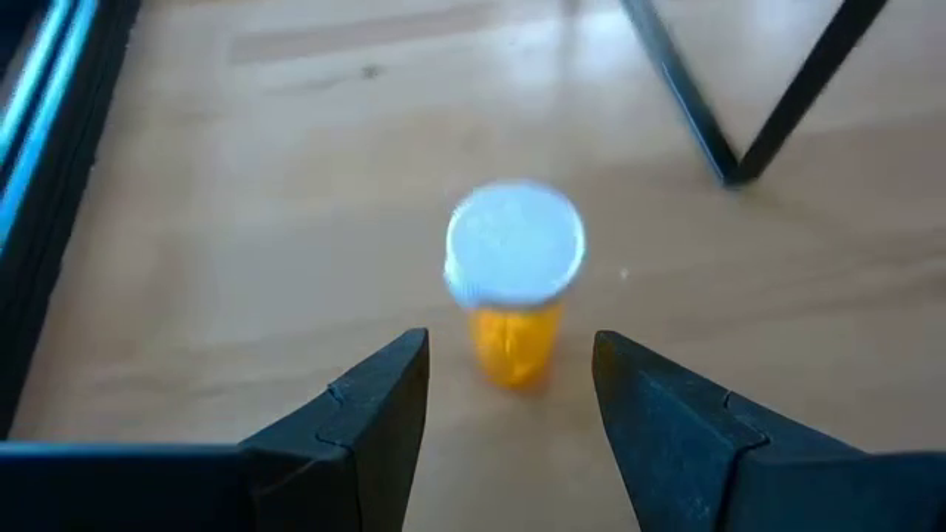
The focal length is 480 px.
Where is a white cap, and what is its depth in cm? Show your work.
Position in the image: (513, 231)
Opposite edges: (447, 243), (584, 243)
Apparent size = 584 - 447 = 137 px
Real size: about 2.7 cm
Depth = focal length * real size / apparent size = 480 * 2.7 / 137 = 9.5 cm
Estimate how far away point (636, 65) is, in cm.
20.8
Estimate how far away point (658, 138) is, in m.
0.19
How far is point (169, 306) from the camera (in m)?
0.16
